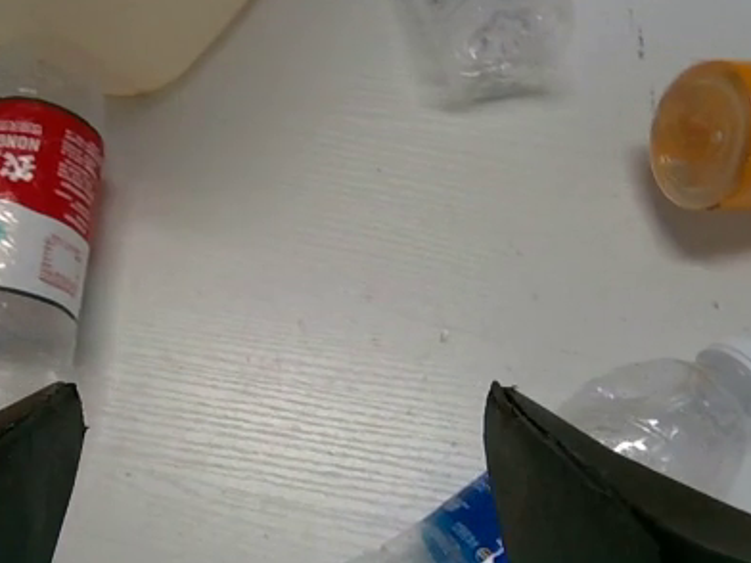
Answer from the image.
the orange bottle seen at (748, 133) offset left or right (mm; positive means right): 177
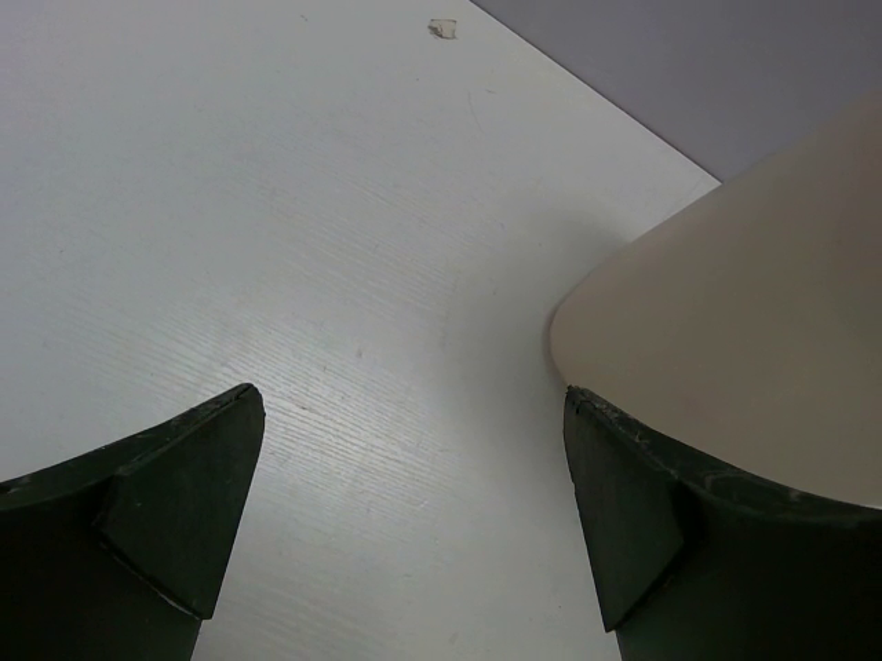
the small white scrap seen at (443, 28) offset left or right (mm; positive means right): 13
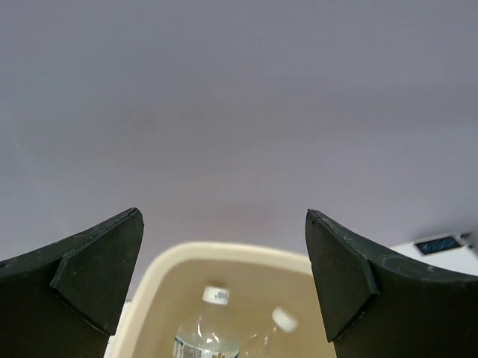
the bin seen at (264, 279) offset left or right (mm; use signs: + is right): 37
